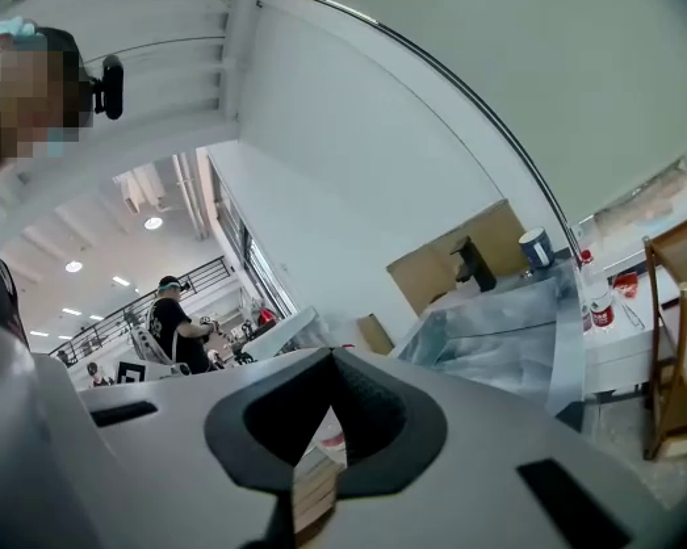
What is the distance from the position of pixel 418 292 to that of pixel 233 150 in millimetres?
2316

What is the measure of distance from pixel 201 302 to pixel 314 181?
6.52 meters

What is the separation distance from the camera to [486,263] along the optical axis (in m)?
0.57

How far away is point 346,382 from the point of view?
9.5cm

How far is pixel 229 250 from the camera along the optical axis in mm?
5588

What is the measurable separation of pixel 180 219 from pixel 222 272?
7.792 feet

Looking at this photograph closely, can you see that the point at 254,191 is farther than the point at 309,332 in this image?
Yes

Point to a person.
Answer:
(175, 318)

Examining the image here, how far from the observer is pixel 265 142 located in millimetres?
1233

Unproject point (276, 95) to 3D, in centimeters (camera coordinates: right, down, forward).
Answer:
(-41.2, -109.4, 90.1)

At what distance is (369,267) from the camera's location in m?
1.09

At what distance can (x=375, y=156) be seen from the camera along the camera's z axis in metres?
0.72

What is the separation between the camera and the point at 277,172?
4.308ft

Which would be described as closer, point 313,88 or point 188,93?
point 313,88

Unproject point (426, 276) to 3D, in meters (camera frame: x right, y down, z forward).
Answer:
(0.349, 0.012, 0.805)

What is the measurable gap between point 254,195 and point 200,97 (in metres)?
1.06

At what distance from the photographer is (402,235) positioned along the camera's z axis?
2.716ft

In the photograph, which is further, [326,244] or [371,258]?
[326,244]
